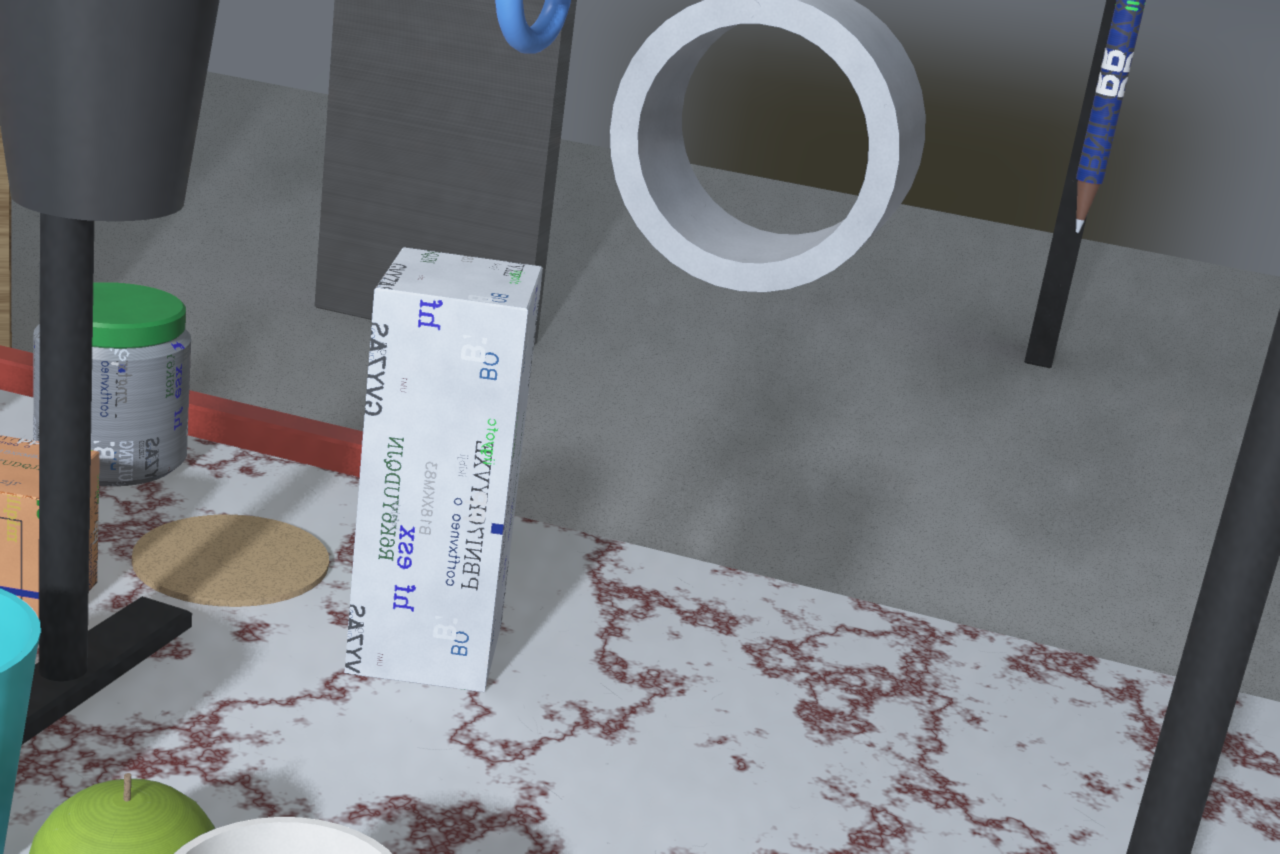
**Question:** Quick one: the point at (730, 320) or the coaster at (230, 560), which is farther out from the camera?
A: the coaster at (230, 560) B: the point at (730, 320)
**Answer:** B: the point at (730, 320)

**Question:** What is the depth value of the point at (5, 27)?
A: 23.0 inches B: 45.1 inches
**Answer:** A: 23.0 inches

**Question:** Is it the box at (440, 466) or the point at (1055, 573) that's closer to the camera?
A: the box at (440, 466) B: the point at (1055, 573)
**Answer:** A: the box at (440, 466)

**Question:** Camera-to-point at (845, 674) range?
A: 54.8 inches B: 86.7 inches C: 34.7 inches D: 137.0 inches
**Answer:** C: 34.7 inches

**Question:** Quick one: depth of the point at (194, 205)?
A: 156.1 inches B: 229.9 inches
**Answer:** A: 156.1 inches

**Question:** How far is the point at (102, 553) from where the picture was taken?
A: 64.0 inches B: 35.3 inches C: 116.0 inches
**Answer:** B: 35.3 inches

